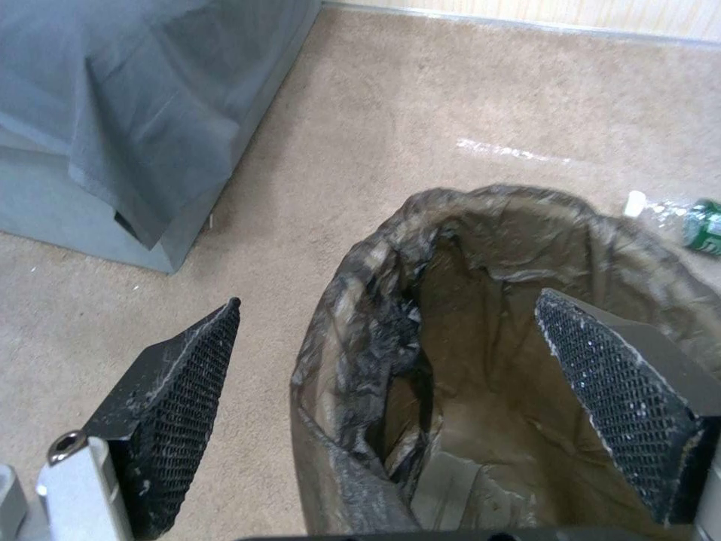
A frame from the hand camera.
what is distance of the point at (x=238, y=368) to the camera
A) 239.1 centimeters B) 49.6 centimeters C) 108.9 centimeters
B
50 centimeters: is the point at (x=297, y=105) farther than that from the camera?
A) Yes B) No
A
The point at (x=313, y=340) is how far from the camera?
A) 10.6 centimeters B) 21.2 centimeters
B
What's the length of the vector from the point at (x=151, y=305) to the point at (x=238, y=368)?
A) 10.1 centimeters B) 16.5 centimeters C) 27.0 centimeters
B
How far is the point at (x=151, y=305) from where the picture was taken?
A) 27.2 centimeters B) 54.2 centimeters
B
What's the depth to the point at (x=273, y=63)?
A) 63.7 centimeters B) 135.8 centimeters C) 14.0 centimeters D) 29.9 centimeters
A
